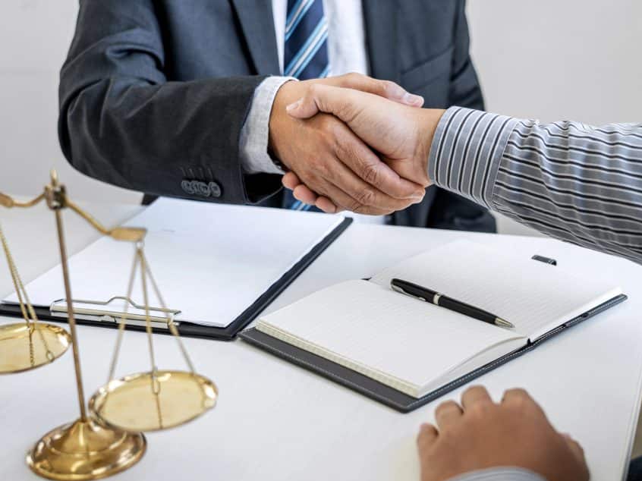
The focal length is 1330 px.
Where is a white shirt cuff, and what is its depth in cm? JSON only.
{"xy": [260, 128], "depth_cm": 119.1}
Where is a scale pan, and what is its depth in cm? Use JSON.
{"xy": [150, 405], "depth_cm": 82.2}
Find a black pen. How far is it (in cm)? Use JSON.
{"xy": [446, 302], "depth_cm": 103.3}
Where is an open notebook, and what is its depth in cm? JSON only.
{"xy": [434, 330], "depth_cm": 98.8}
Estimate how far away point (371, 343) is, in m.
0.973
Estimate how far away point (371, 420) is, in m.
0.906
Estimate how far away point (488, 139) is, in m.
1.106
